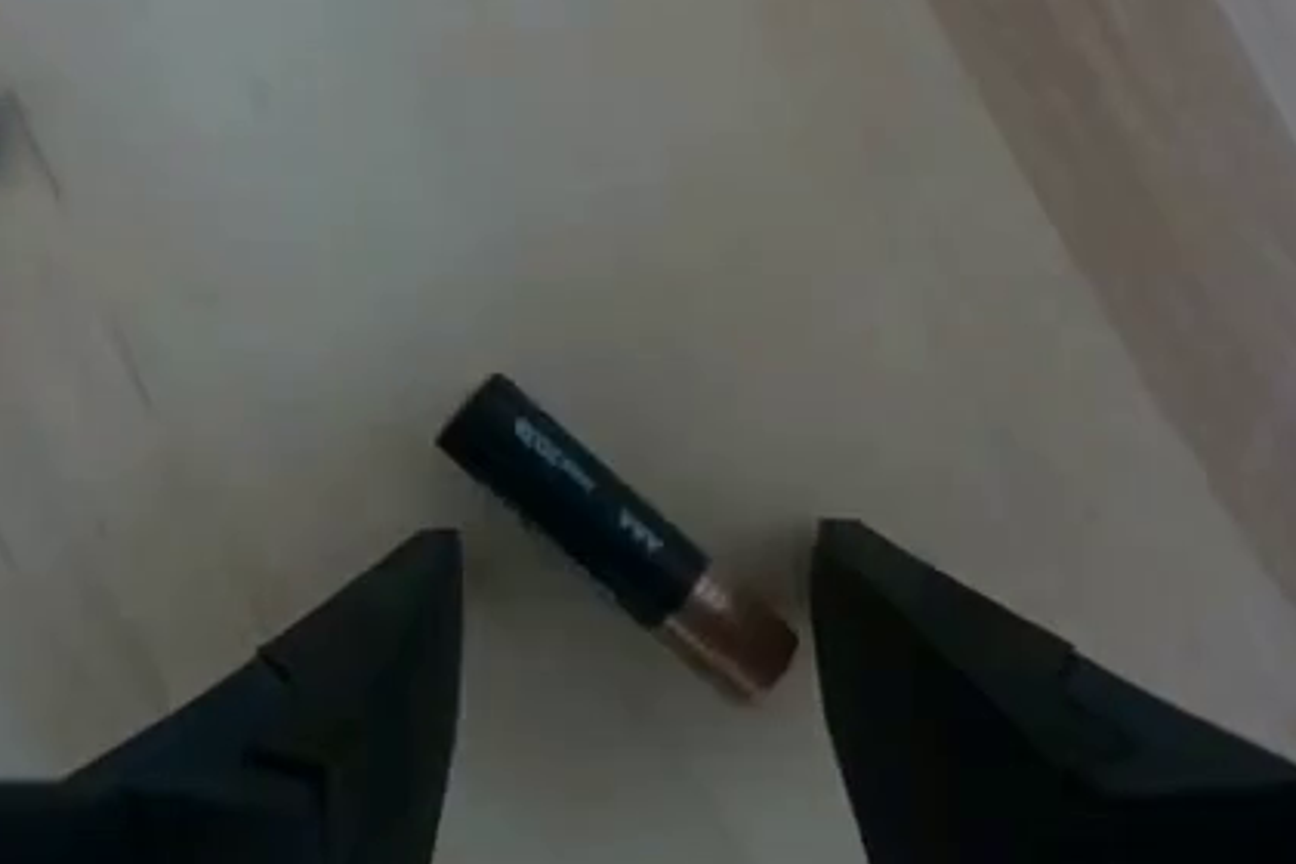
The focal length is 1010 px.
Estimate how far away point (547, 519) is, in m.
0.104
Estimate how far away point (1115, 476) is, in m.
0.107
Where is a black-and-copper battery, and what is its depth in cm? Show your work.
Location: (504, 442)
Opposite edges: (467, 407), (777, 680)
Apparent span = sqrt((777 - 467)^2 + (680 - 407)^2) = 413 px
Physical span: about 4.4 cm
Depth = focal length * physical span / apparent span = 1010 * 4.4 / 413 = 10.8 cm
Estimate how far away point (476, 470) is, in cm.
10.5
